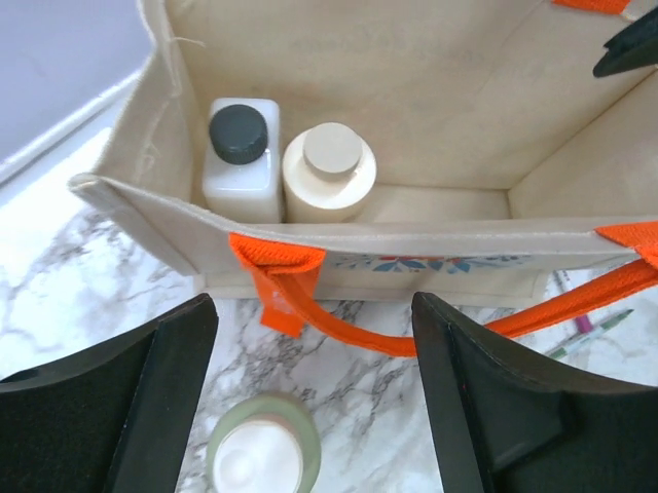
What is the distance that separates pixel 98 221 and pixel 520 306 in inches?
17.14

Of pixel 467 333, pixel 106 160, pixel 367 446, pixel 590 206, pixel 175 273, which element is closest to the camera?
pixel 467 333

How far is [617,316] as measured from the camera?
1.346ft

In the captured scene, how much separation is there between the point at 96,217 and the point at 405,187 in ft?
1.048

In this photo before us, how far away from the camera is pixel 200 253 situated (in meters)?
0.270

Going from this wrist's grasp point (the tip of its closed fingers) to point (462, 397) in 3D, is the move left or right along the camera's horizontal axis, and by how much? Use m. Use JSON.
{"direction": "right", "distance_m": 0.038}

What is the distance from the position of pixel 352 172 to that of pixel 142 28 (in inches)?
13.23

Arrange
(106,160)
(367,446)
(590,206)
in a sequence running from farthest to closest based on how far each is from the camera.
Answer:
(367,446), (590,206), (106,160)

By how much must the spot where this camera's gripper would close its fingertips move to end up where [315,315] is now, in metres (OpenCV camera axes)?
(-0.003, 0.018, 0.079)

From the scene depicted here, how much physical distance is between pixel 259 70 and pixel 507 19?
161 millimetres

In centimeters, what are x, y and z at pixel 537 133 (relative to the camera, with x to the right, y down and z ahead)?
(16.8, -9.8, 32.8)

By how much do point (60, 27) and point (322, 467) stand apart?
470mm

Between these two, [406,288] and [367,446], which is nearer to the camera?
[367,446]

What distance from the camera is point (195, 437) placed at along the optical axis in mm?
351

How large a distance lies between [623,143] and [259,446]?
30.1 cm

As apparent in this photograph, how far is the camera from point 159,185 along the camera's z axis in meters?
0.201

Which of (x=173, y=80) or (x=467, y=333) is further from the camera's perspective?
(x=173, y=80)

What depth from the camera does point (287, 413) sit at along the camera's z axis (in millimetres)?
245

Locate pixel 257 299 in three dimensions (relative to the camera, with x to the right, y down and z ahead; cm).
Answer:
(-7.3, 4.6, 39.1)

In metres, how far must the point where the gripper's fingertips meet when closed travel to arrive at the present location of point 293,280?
0.034

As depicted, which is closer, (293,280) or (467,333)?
(467,333)

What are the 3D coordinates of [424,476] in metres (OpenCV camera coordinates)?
(0.081, 0.199, 0.354)

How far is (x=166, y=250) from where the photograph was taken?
240 mm

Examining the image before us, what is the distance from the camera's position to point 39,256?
38.9 centimetres

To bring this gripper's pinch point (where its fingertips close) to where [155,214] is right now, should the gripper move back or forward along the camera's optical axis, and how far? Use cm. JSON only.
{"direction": "forward", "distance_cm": 3.0}

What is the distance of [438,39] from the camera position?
0.866 feet

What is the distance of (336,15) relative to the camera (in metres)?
0.251
